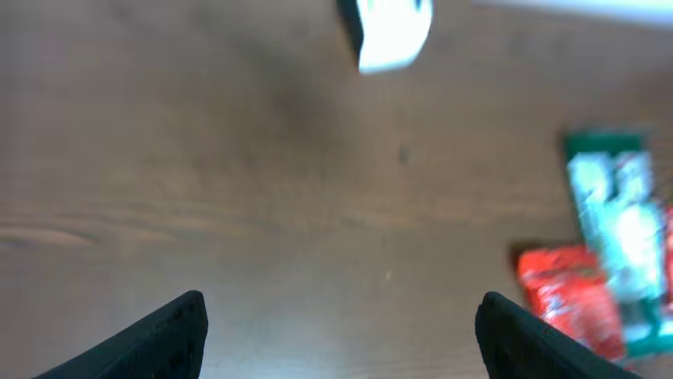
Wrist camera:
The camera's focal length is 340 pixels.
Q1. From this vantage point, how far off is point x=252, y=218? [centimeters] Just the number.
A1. 34.8

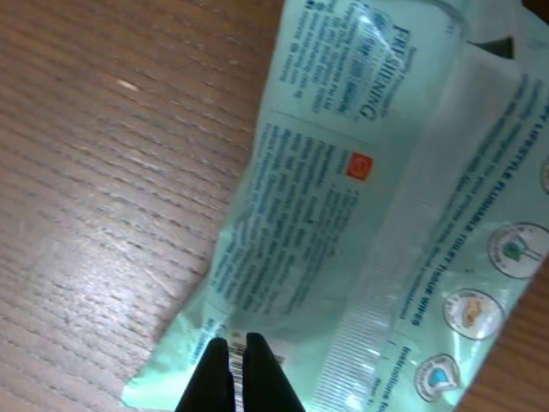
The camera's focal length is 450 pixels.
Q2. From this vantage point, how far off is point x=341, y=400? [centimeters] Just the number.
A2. 10.8

